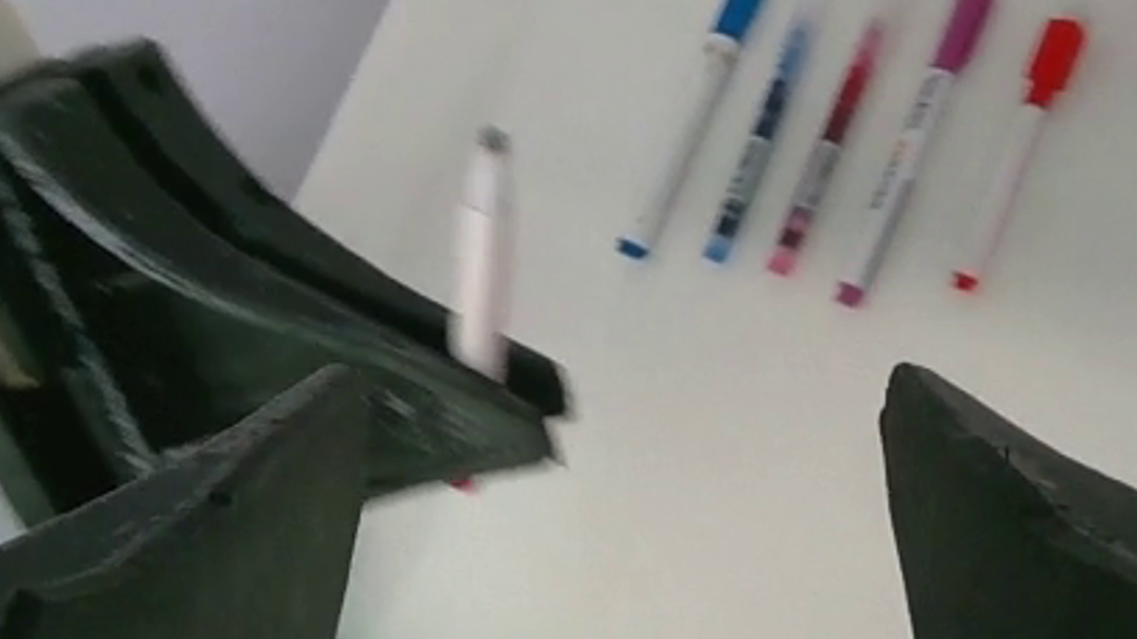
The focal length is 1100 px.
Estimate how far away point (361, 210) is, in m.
0.697
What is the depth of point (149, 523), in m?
0.092
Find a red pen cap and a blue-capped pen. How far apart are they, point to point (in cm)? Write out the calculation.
Red pen cap: at (1060, 48), depth ≈ 39.5 cm
Blue-capped pen: at (811, 12), depth ≈ 49.7 cm
Gap in the image plane ≈ 8.3 cm
Depth gap = 49.7 - 39.5 = 10.2 cm
Total distance = sqrt(gap in the image plane^2 + depth gap^2) = sqrt(8.3^2 + 10.2^2) = 13.2 cm
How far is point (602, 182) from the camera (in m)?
0.550
